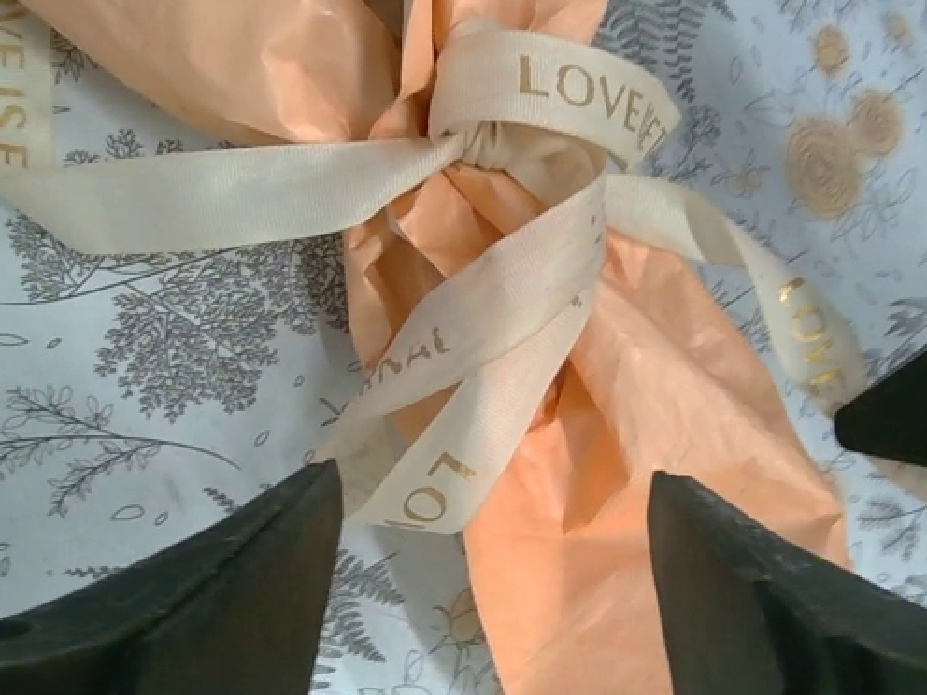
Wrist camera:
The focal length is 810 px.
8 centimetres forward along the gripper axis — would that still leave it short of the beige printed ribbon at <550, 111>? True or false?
True
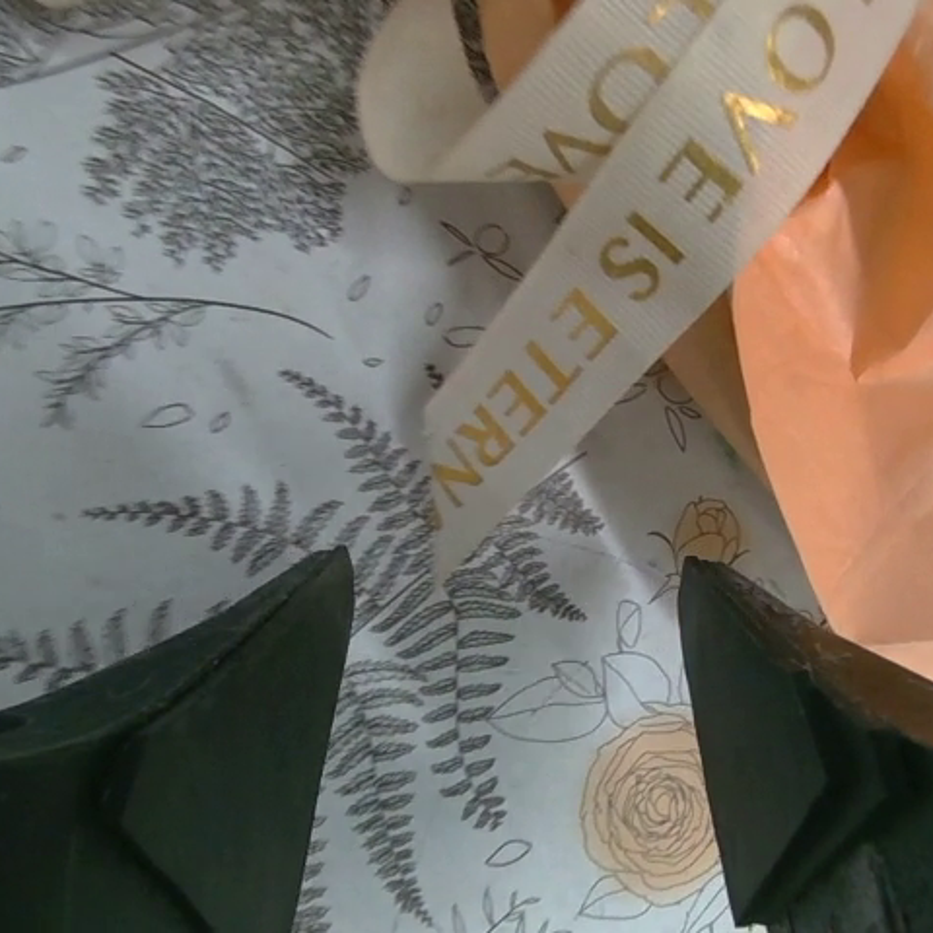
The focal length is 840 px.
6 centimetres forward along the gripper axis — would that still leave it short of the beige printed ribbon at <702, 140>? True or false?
False
